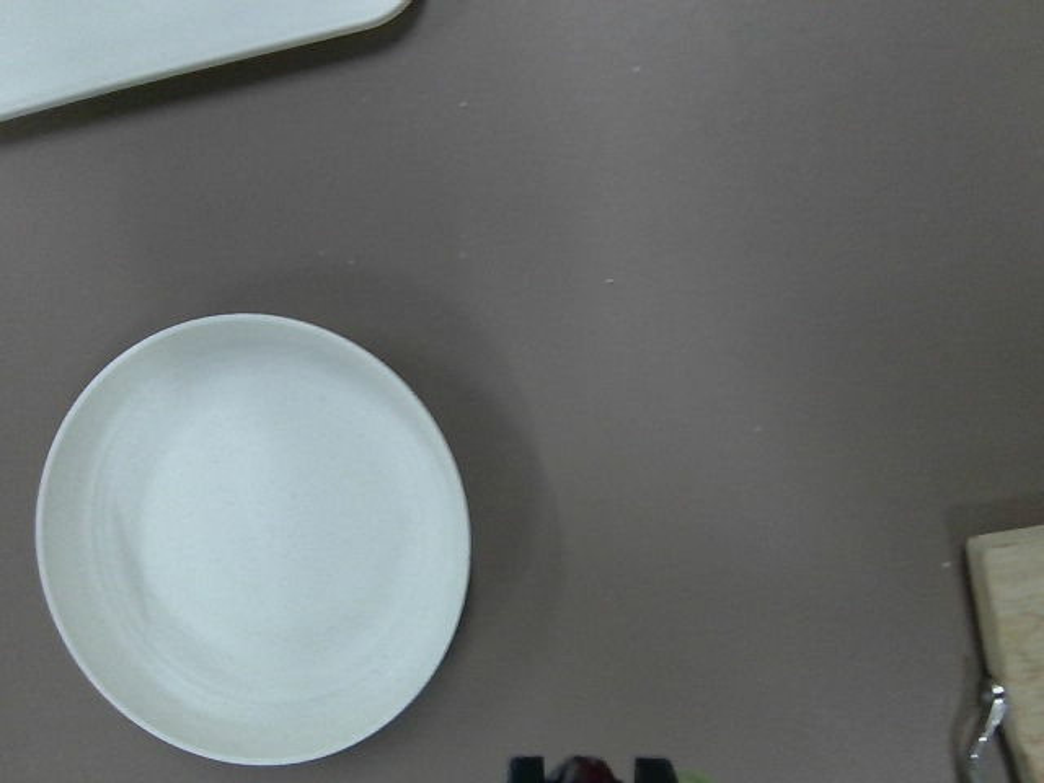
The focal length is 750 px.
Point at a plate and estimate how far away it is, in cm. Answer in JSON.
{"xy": [255, 537], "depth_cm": 35.4}
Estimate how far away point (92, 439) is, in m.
0.350
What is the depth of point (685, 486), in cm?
33.7
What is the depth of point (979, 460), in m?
0.325
